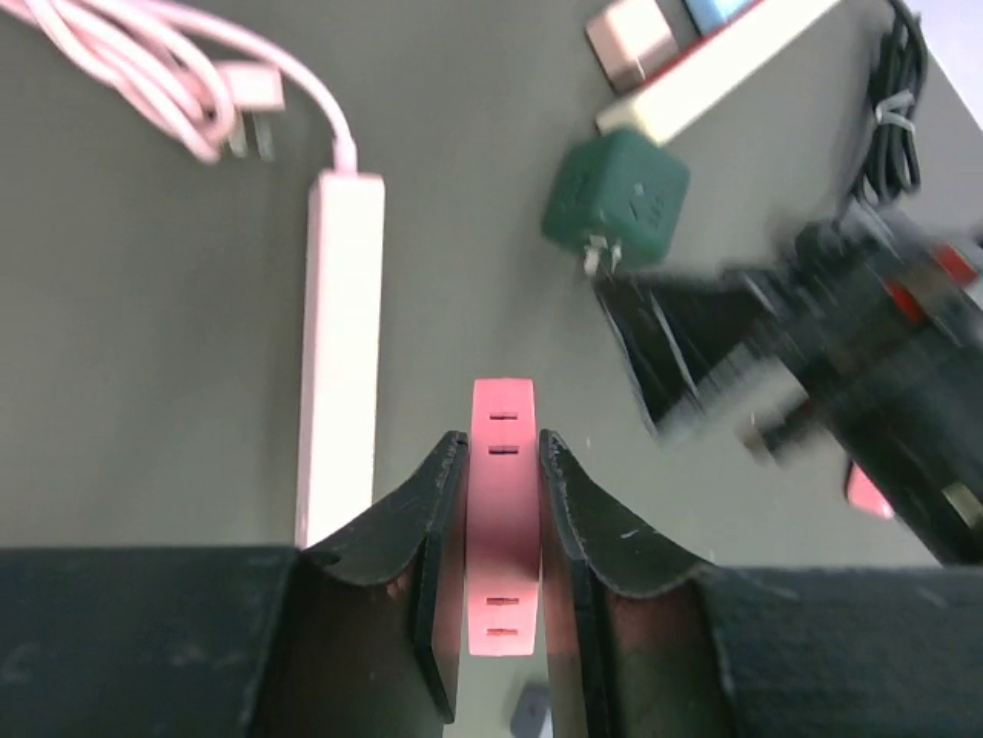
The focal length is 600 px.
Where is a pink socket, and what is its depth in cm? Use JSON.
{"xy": [503, 468], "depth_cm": 13.6}
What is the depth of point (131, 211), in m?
0.25
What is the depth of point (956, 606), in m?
0.03
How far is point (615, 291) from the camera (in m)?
0.24
